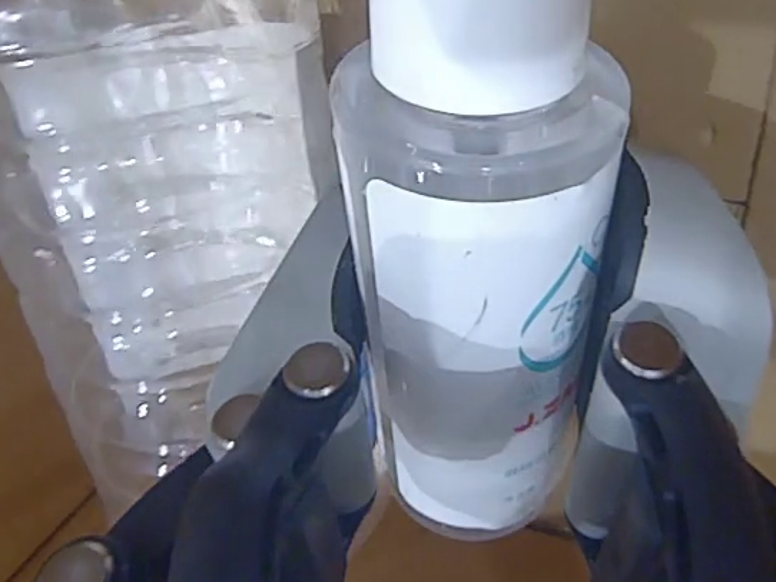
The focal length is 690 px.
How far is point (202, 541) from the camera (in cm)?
6.9
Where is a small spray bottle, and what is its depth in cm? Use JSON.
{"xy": [478, 105], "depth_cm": 8.1}
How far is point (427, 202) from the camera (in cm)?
8.3
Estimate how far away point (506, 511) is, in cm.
12.2
